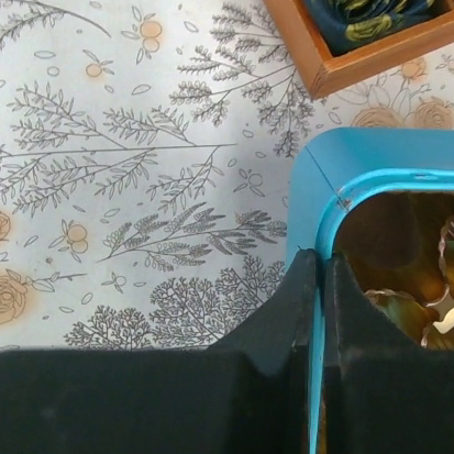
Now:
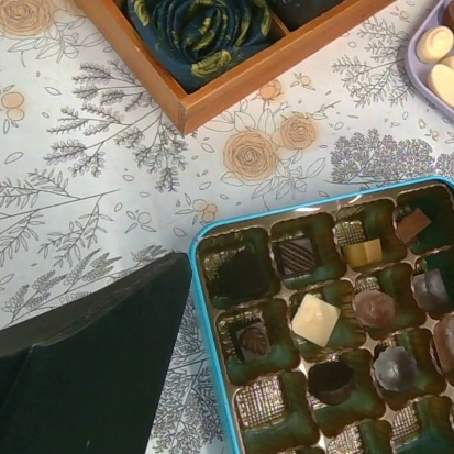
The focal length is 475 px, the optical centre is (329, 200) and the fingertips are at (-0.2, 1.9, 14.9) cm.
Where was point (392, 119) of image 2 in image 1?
out of view
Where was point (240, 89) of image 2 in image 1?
[385, 61]
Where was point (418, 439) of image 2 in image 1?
out of view
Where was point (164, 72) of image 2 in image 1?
[313, 27]
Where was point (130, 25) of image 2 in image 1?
out of view
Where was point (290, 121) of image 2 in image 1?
[428, 107]
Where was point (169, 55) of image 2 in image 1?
[325, 10]
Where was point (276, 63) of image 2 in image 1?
[431, 39]
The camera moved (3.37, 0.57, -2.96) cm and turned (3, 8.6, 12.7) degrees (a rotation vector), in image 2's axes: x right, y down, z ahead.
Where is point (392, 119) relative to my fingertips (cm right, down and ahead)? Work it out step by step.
Match in image 1: out of view, so can't triangulate
Estimated depth ≈ 38.3 cm
Right of the camera = (x - centre x) · depth / focal length = (392 - 329) · 38.3 / 475 = 5.1 cm
Down from the camera = (y - centre y) · depth / focal length = (119 - 200) · 38.3 / 475 = -6.5 cm
From the fingertips = (right, down, depth) - fingertips = (5.1, -6.5, 38.3) - (-0.2, 1.9, 14.9) = (5.3, -8.4, 23.4) cm
Is that point where the fingertips would close? no
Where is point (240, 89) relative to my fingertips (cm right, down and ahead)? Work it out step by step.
Match in image 1: (385, 61)
Lens distortion: small
With the camera's turn undone = (385, 61) rotated by (-3, -8.6, -12.7) degrees = (285, 87)
Parallax in x = 285 - 240 = 45 px
Pixels from centre = 285 - 329 = -44 px
Depth = (focal length · move right - pixels from centre · move ahead) / parallax = (475 · 3.37 - (-44) · (-2.96)) / 45 = (1600.75 - 130.24) / 45 = 1470.51 / 45 = 32.7 cm
Right of the camera = (x - centre x) · depth / focal length = (240 - 329) · 32.7 / 475 = -6.1 cm
Down from the camera = (y - centre y) · depth / focal length = (89 - 200) · 32.7 / 475 = -7.6 cm
From the fingertips = (right, down, depth) - fingertips = (-6.1, -7.6, 32.7) - (-0.2, 1.9, 14.9) = (-5.9, -9.5, 17.8) cm
Is that point where the fingertips would close? no
